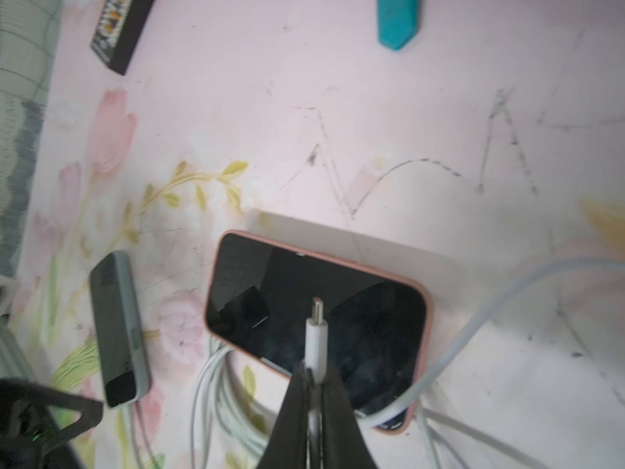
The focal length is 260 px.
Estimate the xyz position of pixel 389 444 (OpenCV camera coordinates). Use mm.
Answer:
(45, 115, 157)

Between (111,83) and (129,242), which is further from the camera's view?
(111,83)

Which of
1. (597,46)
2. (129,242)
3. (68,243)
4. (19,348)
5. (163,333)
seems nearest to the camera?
(597,46)

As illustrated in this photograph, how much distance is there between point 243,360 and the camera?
0.699 ft

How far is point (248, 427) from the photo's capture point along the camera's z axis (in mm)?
190

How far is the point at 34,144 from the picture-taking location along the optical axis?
49.6cm

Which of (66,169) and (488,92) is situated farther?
(66,169)

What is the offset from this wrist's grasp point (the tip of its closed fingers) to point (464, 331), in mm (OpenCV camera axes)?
(81, -1, 45)

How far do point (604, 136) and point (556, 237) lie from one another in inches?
1.82

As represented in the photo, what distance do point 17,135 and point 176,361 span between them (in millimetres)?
544

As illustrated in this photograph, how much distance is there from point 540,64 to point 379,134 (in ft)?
0.272

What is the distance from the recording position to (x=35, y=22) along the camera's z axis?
456mm

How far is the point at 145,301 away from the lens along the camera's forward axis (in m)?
0.280

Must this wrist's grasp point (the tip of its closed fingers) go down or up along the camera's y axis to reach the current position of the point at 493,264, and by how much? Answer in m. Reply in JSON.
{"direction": "up", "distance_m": 0.035}

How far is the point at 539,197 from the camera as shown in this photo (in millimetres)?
129

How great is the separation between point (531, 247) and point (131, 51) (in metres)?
0.434

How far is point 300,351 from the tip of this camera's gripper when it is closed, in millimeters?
63

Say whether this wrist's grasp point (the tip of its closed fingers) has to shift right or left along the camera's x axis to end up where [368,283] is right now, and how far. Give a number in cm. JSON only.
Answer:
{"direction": "right", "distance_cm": 3.0}

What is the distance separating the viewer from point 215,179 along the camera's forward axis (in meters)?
0.238

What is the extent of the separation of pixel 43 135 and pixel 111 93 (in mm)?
240

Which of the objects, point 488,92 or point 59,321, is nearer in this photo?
point 488,92

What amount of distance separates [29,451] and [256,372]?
124 mm

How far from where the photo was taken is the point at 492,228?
137 mm

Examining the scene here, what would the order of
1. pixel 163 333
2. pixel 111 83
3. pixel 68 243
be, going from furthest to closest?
pixel 68 243, pixel 111 83, pixel 163 333

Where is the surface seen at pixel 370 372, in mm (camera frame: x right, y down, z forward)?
(30, 67, 140)

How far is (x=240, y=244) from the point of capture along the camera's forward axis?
187 millimetres

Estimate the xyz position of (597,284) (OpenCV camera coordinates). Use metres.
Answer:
(0.127, 0.021, 0.118)
